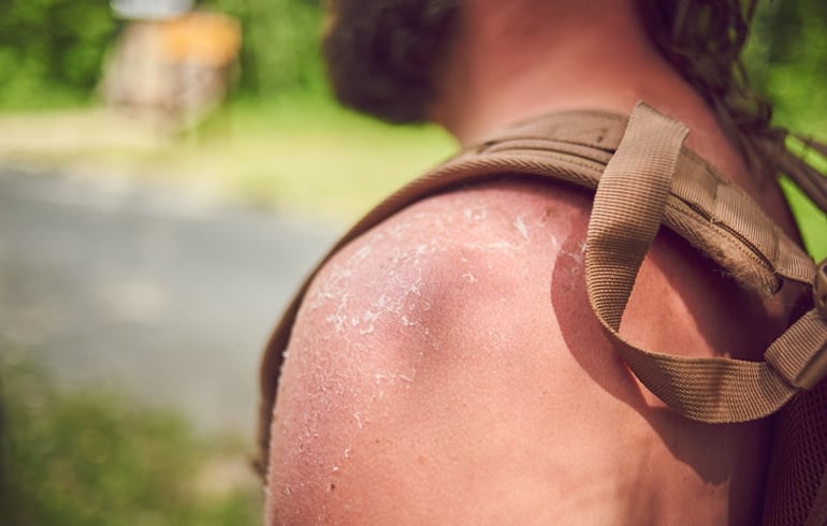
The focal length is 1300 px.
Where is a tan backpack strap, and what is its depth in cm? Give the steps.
Location: (622, 263)
Endpoints: (607, 166), (755, 418)
Apparent size = sqrt((755 - 607)^2 + (418 - 166)^2) = 292 px
Actual size ≈ 9.5 cm
Distance from the camera = focal length * actual size / apparent size = 1300 * 9.5 / 292 = 42.3 cm
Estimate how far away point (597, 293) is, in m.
0.42
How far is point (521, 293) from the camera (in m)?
0.43
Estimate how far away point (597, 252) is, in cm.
42.4
